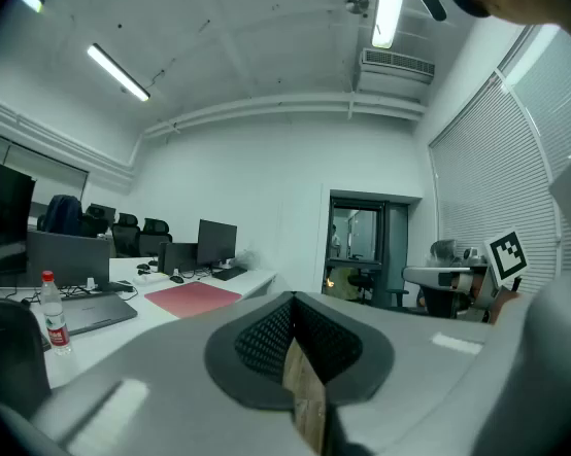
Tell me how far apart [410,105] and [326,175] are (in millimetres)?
1414

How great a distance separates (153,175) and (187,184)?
1.162 metres

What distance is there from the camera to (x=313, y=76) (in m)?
1.596

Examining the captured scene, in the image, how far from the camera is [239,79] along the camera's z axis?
1732 mm

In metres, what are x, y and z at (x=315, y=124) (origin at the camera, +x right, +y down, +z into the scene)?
(0.430, -1.491, 1.912)

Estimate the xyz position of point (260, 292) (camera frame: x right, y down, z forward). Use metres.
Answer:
(-0.298, 0.767, 1.760)

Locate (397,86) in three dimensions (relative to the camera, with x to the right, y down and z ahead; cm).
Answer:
(139.1, -174.0, 120.0)

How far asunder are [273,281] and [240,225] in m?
0.818

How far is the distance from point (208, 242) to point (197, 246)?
0.129 meters

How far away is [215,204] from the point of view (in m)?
2.114

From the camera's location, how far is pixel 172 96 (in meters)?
1.894

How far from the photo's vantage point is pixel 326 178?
1.803 metres

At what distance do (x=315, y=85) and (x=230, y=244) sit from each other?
2.516m

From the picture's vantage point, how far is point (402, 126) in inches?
63.73

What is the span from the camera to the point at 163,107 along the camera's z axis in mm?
2099

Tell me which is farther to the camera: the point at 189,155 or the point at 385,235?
the point at 189,155

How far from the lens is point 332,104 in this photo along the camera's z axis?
1564mm

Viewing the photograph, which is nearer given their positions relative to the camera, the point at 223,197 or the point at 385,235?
the point at 385,235

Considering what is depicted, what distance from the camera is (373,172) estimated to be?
5.495 ft

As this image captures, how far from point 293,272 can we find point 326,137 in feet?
5.937

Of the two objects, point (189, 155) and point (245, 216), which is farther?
point (189, 155)
